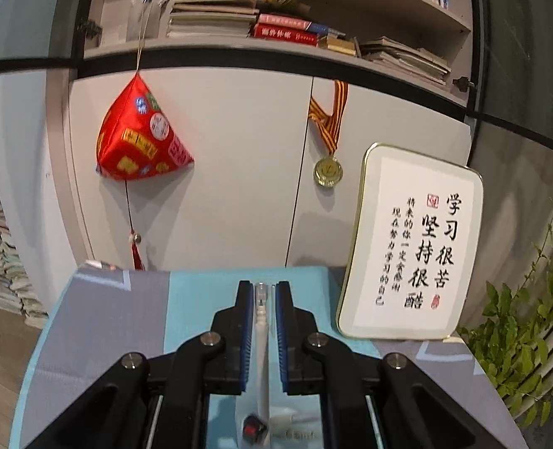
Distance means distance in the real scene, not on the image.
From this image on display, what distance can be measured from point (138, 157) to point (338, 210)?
0.451 m

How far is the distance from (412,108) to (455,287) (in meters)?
0.437

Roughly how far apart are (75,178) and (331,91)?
59.3cm

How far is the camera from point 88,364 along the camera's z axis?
0.193m

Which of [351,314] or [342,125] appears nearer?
[351,314]

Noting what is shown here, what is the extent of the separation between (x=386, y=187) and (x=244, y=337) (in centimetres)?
25.7

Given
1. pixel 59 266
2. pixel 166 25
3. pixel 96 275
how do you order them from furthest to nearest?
pixel 59 266 > pixel 166 25 > pixel 96 275

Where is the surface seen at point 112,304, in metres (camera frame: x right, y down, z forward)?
(-0.217, 0.107, 0.279)

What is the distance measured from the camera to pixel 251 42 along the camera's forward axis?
405 mm

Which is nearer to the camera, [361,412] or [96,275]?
[361,412]

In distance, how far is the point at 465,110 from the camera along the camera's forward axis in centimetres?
54.7

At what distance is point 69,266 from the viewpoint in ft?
1.559

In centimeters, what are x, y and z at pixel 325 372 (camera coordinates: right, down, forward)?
(1.5, 4.4, 6.7)

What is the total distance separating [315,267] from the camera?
413 millimetres

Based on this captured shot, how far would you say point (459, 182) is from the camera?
272 millimetres

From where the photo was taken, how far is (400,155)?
0.904ft

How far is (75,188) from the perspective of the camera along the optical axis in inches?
17.72

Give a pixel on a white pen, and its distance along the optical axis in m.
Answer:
(262, 353), 0.110 m
